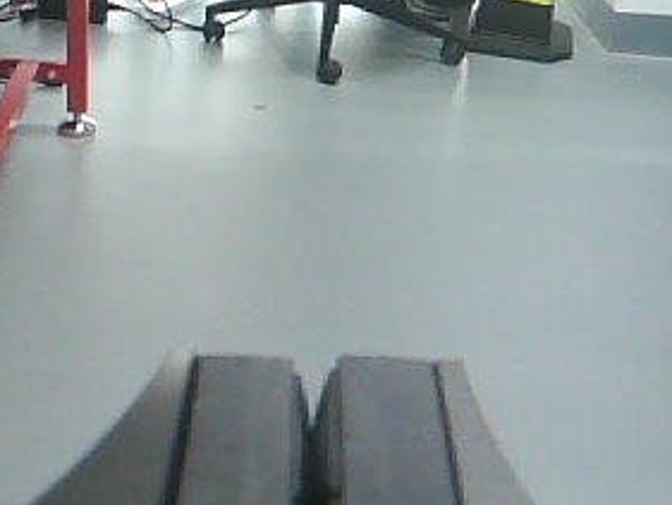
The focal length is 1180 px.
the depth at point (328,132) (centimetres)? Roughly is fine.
I'd estimate 245cm.

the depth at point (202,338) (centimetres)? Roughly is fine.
I'd estimate 169cm.

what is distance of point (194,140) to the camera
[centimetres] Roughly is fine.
Its depth is about 234cm.

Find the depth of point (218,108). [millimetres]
2484mm from the camera.

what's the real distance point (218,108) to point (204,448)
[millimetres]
Best guess: 2412mm.

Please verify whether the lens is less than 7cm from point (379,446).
Nope

